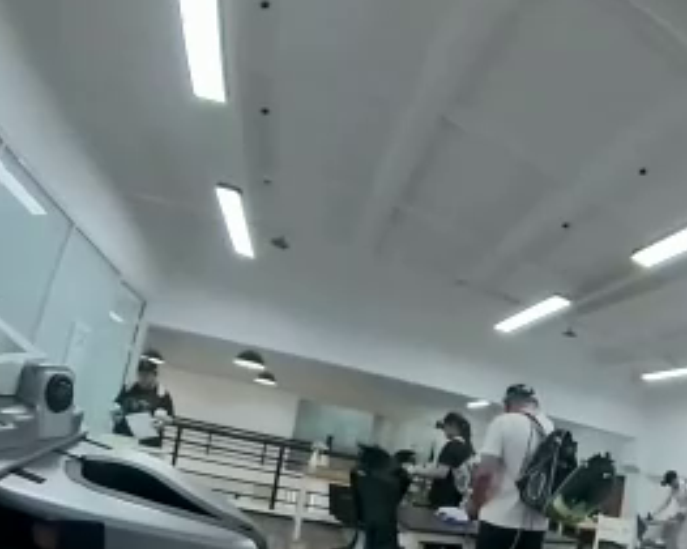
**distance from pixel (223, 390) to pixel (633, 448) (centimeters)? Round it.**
680 centimeters.

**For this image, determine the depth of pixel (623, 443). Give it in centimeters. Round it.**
459 centimeters.

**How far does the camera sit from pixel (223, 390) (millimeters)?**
6375 millimeters.

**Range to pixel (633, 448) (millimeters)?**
4630 millimeters.

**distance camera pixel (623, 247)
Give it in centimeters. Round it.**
346 centimeters.

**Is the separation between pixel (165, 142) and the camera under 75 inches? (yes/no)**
No.

